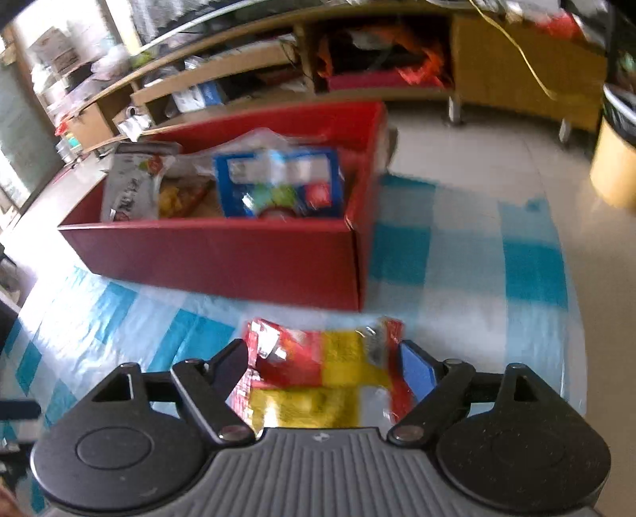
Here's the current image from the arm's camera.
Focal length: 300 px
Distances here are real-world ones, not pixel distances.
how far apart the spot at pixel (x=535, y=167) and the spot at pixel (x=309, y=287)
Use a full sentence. The direct distance between the spot at pixel (x=535, y=167) and the spot at pixel (x=309, y=287) works out to 78.1cm.
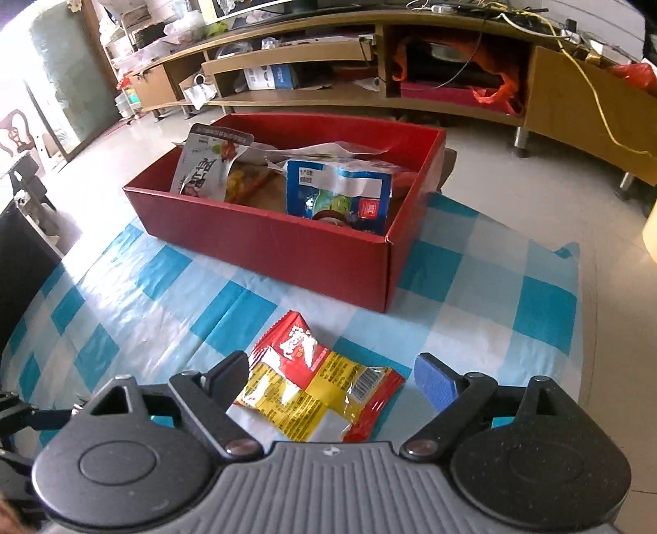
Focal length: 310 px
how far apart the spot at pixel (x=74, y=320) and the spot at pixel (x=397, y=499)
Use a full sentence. The direct distance between the spot at pixel (x=74, y=320) and the spot at pixel (x=397, y=499) works out to 37.3cm.
